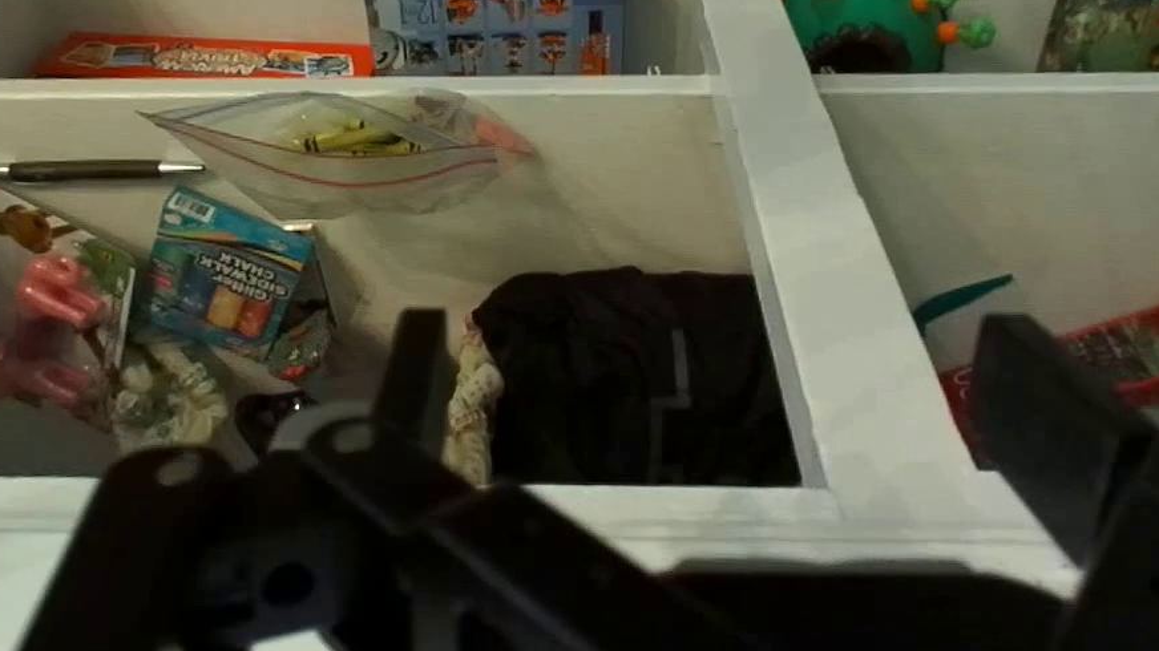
How long is the plastic bag at (332, 154) in actual size?

about 7.6 inches

Can you tell how far the toy packet at (31, 280) is from the camera?

about 23.2 inches

